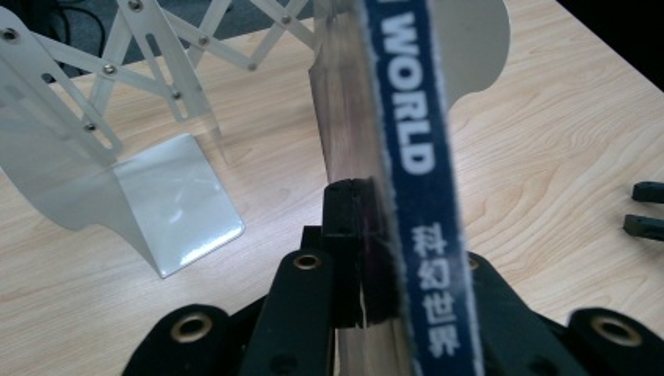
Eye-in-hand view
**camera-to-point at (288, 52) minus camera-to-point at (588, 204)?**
It's 7.3 centimeters farther away.

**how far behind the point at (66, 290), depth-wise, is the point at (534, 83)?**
Depth difference is 15.3 centimeters.

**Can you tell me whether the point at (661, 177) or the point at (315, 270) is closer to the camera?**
the point at (315, 270)

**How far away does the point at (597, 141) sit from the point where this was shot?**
The point at (597, 141) sits about 40.3 centimeters away.

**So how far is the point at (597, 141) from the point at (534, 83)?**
Roughly 10.4 centimeters in a straight line.

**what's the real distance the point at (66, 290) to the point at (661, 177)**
Roughly 61.8 centimeters in a straight line.

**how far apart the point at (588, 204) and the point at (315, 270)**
Looks like 40.1 centimeters.

